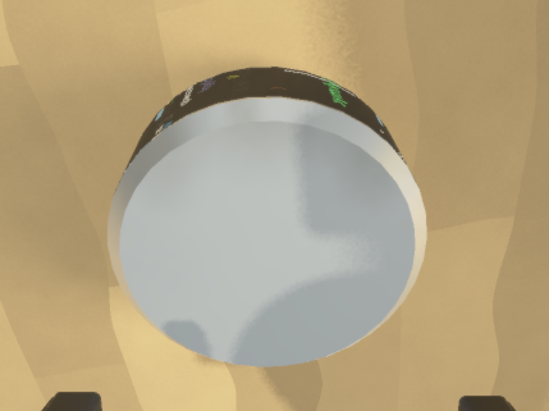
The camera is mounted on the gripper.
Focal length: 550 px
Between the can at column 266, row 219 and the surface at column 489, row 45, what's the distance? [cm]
7.9 centimetres
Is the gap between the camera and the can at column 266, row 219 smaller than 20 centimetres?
yep
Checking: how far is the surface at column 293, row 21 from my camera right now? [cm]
14.9 centimetres
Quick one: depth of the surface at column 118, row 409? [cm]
22.0 centimetres
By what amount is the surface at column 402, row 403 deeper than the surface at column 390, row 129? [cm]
5.8 centimetres
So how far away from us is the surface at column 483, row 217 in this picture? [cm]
18.0 centimetres
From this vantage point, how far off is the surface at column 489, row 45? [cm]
15.3 centimetres
